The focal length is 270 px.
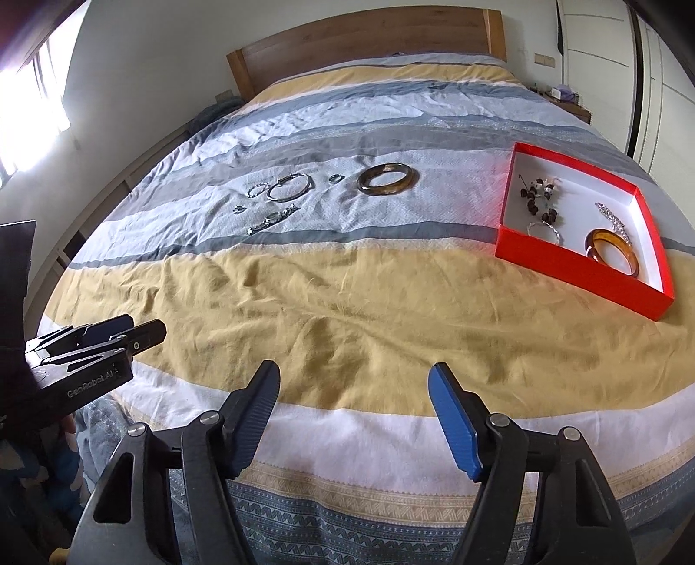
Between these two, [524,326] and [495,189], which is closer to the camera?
[524,326]

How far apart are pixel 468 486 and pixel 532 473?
4.3 cm

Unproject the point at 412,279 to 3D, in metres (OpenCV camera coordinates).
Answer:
(0.049, -0.014, 0.221)

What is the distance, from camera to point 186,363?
0.211 metres

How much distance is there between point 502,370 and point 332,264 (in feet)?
0.571

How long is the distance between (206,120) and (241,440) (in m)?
2.130

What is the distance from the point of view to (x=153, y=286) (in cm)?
30.3

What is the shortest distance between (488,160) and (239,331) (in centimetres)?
38.4

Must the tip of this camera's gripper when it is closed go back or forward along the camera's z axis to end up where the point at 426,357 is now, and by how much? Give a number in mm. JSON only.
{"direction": "forward", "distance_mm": 49}

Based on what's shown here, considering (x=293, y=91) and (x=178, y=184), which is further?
(x=293, y=91)

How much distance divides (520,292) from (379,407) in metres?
0.144

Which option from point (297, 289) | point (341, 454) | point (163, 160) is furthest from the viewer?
point (163, 160)

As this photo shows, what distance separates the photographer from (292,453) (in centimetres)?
14.7

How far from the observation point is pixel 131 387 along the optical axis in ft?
0.655

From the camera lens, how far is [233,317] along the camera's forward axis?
230 mm

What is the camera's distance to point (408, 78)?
931 millimetres

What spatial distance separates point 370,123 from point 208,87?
1.959 m

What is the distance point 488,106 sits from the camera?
0.536 m

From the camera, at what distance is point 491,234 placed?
235 mm

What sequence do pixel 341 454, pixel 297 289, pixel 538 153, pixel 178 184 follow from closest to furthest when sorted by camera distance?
pixel 341 454 → pixel 297 289 → pixel 538 153 → pixel 178 184

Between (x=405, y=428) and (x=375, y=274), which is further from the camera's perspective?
(x=375, y=274)

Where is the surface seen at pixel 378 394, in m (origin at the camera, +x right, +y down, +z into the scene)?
(0.017, 0.066, 0.170)

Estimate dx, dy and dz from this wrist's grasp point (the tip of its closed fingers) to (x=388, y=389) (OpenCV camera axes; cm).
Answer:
(2.2, 2.6, 4.2)

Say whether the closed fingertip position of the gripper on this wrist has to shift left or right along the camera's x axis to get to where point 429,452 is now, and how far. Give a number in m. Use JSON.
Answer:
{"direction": "right", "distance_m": 0.044}

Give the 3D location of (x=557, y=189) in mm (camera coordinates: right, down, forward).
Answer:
(266, -139, 254)

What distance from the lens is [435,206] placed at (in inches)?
10.73

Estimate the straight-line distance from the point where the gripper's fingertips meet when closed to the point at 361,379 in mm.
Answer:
55
